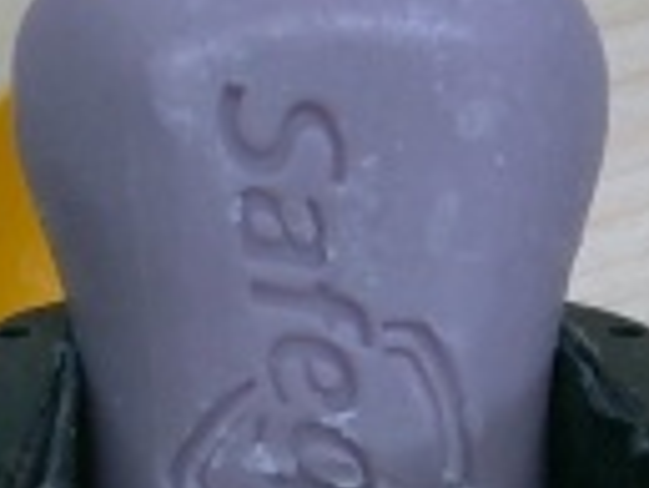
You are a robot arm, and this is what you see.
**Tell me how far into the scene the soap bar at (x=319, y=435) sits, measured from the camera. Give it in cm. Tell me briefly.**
The soap bar at (x=319, y=435) appears at a camera distance of 8.0 centimeters.

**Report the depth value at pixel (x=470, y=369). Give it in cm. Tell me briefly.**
The distance from the camera to pixel (x=470, y=369) is 8.2 centimeters.

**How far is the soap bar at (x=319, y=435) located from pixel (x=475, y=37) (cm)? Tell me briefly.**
Straight-line distance, the soap bar at (x=319, y=435) to pixel (x=475, y=37): 3.1 centimeters.

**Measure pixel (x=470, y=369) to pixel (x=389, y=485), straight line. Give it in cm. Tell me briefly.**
A straight line from pixel (x=470, y=369) to pixel (x=389, y=485) would be 1.1 centimeters long.

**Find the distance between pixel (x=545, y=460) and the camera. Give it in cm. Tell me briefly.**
Pixel (x=545, y=460) is at a depth of 8.9 centimeters.

